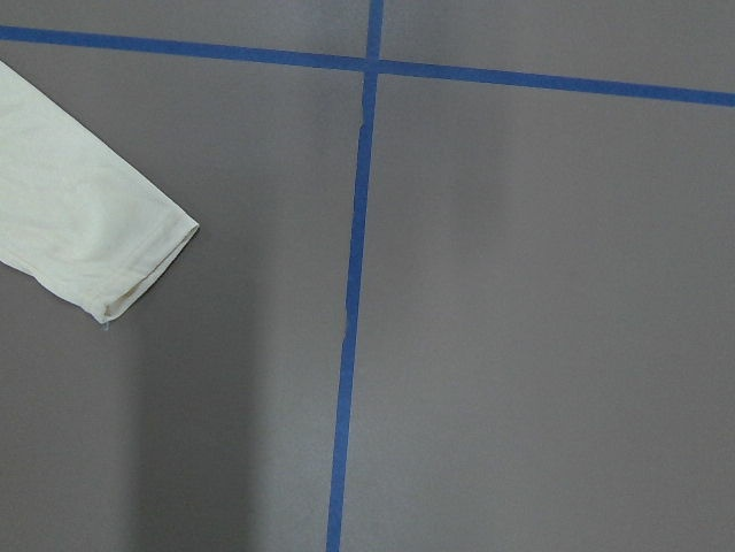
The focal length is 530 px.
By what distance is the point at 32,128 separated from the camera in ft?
1.250

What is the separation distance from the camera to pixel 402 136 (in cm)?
39.3

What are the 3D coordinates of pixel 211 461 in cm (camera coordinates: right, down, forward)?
(-11.4, 13.6, 38.7)

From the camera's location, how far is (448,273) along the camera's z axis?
0.394 meters

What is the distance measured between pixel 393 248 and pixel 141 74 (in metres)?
0.223

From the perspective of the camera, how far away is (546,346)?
0.397 metres

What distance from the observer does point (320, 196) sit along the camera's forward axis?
390 mm

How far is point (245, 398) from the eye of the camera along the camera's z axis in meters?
0.388

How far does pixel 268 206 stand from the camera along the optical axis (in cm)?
38.9

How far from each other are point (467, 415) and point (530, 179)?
18.2 cm

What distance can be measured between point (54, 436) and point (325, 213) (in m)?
0.254

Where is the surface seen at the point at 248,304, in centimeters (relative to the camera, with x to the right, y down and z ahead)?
(-8.8, 2.2, 38.8)

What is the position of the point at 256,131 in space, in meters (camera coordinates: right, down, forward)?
(-0.082, -0.104, 0.389)

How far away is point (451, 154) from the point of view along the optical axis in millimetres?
394

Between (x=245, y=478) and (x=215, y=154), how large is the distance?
23.8cm

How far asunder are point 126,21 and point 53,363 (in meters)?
0.254

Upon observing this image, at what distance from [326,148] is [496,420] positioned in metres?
0.237

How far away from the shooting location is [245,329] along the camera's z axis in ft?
1.273
